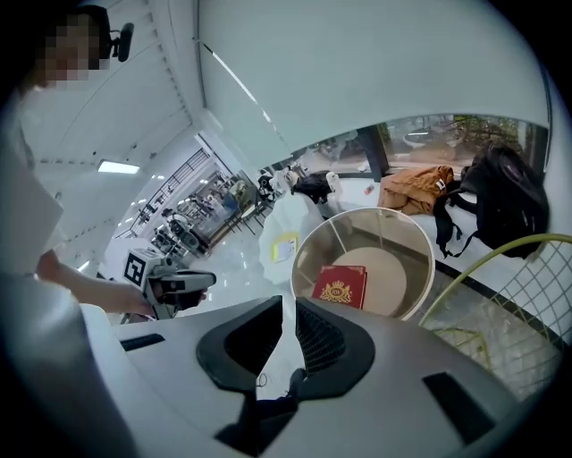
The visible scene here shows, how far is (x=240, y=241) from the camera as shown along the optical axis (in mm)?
2561

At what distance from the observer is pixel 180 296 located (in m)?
0.223

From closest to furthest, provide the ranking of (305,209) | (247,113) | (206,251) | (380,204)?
(380,204) < (305,209) < (247,113) < (206,251)

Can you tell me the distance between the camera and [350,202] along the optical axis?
33.90 inches

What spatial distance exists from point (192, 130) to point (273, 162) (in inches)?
118.92

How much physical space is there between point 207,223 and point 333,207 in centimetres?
391.7

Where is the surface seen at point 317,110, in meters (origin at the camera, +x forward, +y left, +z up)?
(0.685, -0.191, 0.776)

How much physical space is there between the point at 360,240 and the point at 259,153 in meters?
1.976

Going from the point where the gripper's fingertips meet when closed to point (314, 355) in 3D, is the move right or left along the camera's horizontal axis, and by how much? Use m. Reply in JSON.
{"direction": "right", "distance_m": 0.025}

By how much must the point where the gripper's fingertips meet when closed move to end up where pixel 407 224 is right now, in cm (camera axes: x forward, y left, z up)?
(38.2, -53.7, 8.3)

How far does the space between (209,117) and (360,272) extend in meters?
3.631

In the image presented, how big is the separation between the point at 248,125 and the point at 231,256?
212.2cm

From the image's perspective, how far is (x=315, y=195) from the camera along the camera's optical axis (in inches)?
42.28

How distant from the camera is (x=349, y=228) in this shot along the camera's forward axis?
2.609 feet

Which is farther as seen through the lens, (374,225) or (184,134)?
(184,134)

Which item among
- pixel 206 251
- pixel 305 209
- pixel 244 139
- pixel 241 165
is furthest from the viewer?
pixel 206 251

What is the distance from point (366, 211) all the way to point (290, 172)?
1045 millimetres

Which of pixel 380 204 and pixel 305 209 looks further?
pixel 305 209

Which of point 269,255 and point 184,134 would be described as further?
point 184,134

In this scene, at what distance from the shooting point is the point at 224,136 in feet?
7.831

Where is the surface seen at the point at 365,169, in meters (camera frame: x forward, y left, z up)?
(0.925, -0.605, 0.489)

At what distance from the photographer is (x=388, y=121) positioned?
0.442 metres

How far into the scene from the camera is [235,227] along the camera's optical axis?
10.893ft

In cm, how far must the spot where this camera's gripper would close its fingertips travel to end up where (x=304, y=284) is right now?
59.8

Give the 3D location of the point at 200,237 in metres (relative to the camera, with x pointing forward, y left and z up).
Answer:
(3.415, 2.444, -0.161)

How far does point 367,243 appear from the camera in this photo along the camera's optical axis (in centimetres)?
78.8

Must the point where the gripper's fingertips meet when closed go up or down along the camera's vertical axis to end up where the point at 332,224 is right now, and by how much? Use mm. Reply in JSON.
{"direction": "up", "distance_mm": 98}
